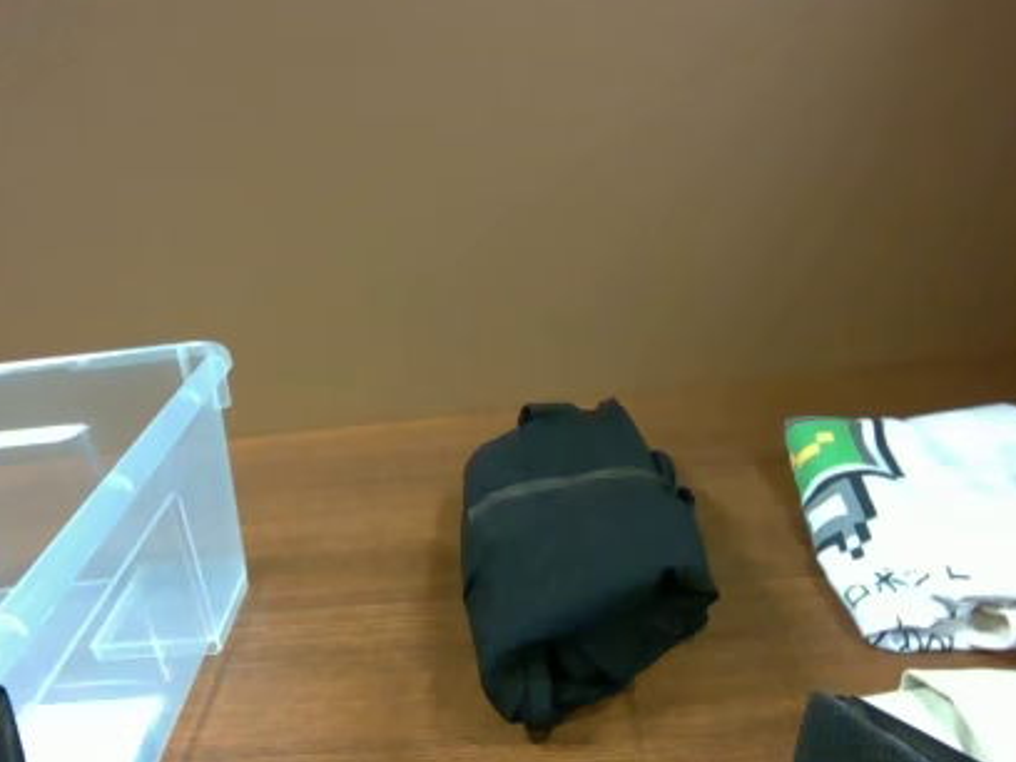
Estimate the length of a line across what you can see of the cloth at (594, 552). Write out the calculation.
Actual size: about 10.5 cm
Edges: (464, 586), (696, 526)
Apparent size = sqrt((696 - 464)^2 + (586 - 526)^2) = 240 px
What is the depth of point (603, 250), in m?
0.58
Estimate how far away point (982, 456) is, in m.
0.42
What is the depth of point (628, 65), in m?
0.52
